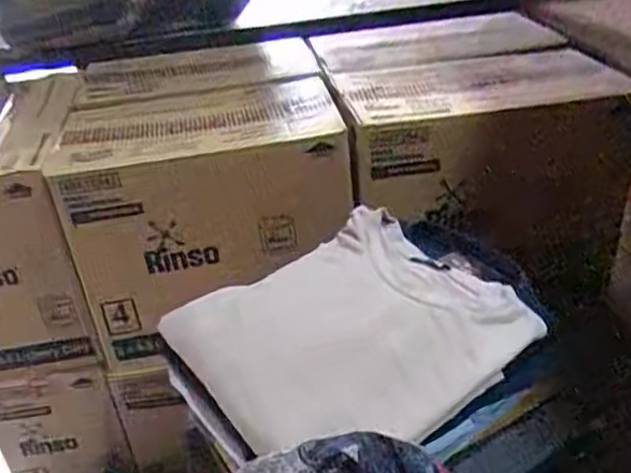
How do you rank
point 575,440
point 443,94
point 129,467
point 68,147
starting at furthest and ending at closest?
point 129,467 > point 443,94 > point 68,147 > point 575,440

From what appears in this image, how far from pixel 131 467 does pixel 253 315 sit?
0.580 meters

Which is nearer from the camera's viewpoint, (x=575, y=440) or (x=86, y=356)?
(x=575, y=440)

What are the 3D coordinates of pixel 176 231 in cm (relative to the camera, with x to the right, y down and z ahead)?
(-19.0, -0.7, 89.3)

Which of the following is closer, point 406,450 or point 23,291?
point 406,450

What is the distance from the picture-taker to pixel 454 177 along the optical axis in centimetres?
91.2

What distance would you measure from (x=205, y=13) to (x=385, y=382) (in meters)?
1.015

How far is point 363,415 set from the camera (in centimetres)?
60.6

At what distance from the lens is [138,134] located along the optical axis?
886 millimetres

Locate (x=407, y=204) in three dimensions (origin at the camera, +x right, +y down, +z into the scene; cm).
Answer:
(12.6, -4.3, 91.0)

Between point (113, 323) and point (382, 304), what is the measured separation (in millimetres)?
471

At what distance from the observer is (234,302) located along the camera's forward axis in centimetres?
70.3

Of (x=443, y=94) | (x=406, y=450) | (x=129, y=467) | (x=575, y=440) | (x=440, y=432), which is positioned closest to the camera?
(x=406, y=450)

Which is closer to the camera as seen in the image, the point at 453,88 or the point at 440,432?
the point at 440,432

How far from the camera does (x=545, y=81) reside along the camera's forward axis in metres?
0.966

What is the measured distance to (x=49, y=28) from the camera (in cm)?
135.0

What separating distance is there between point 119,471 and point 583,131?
35.92 inches

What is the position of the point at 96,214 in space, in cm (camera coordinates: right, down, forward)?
(-28.7, -2.9, 85.2)

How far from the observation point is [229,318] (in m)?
0.693

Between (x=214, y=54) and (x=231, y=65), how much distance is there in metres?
0.085

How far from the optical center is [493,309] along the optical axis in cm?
64.5

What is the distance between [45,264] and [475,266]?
572 millimetres

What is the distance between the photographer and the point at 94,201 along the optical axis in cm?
83.8
